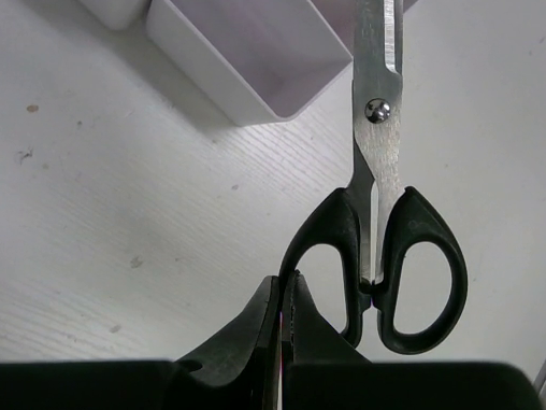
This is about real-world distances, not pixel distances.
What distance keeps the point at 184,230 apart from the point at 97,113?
0.090 m

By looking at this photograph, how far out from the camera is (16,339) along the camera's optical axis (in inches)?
10.21

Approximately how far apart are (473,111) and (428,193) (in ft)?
0.298

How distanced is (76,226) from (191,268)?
7.7 centimetres

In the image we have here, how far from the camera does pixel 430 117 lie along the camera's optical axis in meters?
0.369

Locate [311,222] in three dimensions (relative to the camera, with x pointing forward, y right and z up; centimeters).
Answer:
(13.3, 1.2, -0.5)

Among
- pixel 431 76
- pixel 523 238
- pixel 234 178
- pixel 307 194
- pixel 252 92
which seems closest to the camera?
pixel 252 92

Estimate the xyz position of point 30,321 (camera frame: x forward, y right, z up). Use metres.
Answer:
(0.262, -0.147, -0.071)

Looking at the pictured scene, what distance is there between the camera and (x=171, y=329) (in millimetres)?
296

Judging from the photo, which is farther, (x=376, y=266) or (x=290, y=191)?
(x=290, y=191)

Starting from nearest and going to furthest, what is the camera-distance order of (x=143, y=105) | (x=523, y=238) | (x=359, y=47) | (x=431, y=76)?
1. (x=359, y=47)
2. (x=143, y=105)
3. (x=431, y=76)
4. (x=523, y=238)

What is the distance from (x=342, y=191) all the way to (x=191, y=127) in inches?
7.15

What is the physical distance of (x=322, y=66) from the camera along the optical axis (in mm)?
249

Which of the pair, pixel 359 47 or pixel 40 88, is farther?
pixel 40 88

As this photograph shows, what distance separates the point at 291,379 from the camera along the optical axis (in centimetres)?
3.2

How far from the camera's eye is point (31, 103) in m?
0.252

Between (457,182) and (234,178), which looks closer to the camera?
(234,178)

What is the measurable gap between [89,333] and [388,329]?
0.210 metres

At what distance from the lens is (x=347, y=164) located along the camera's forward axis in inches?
13.40

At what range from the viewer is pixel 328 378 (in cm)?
3.2

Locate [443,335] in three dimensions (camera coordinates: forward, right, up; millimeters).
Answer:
(142, 59, -45)

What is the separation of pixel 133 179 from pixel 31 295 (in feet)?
0.302

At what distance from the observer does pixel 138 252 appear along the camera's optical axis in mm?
283
